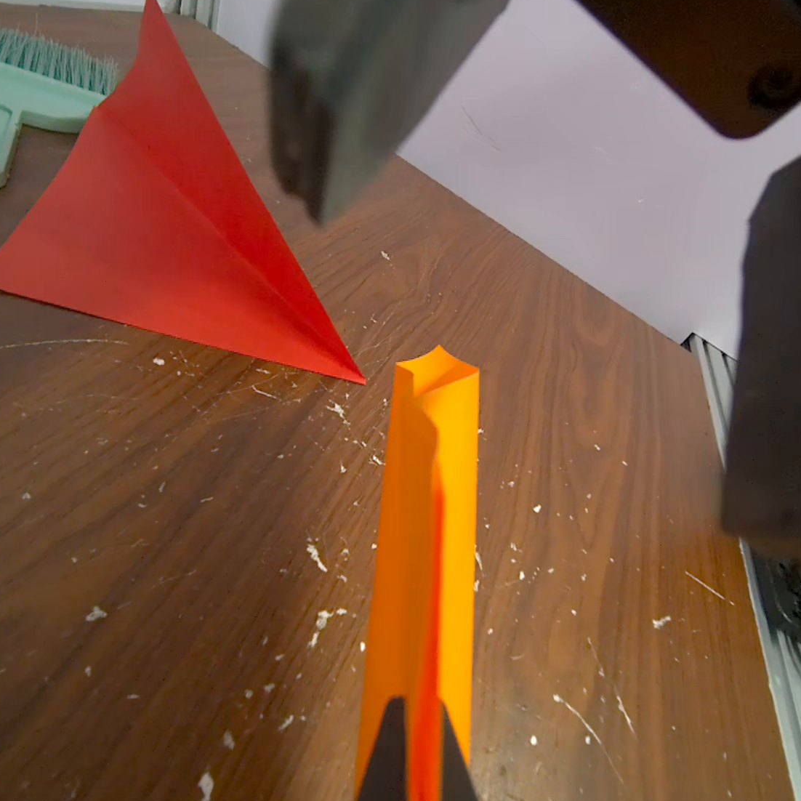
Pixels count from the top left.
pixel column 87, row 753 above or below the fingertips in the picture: below
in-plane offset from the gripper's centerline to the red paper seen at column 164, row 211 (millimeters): 153 to the left; 63 up
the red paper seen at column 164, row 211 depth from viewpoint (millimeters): 305
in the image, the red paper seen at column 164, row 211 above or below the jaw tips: above
